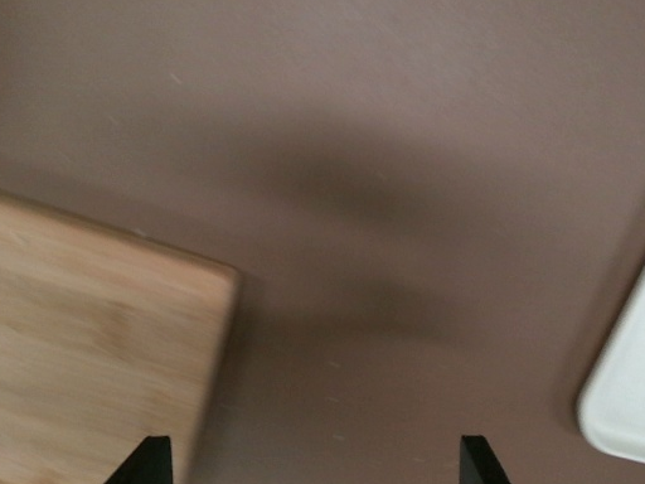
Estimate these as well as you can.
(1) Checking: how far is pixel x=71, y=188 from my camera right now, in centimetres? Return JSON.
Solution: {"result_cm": 27.4}
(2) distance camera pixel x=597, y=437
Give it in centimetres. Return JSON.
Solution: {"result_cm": 29.0}
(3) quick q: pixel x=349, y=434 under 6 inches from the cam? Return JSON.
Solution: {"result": false}
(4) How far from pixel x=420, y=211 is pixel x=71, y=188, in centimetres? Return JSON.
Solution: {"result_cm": 19.1}
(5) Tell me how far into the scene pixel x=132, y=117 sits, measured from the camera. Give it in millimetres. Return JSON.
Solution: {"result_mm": 261}
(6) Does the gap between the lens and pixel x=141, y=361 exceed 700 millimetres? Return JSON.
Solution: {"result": false}
